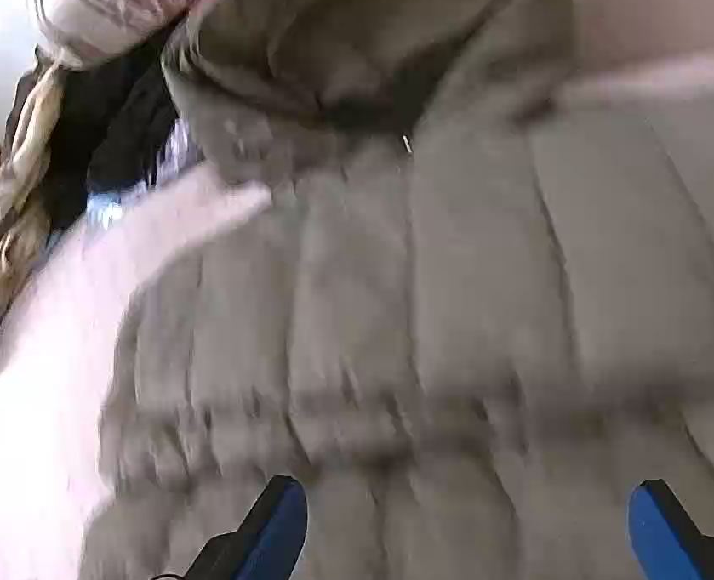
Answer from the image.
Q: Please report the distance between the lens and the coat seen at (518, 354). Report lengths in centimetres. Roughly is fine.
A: 21 centimeters
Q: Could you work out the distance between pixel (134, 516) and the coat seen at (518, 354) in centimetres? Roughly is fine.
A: 27 centimeters
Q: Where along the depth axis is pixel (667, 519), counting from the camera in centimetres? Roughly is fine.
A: 8 centimeters
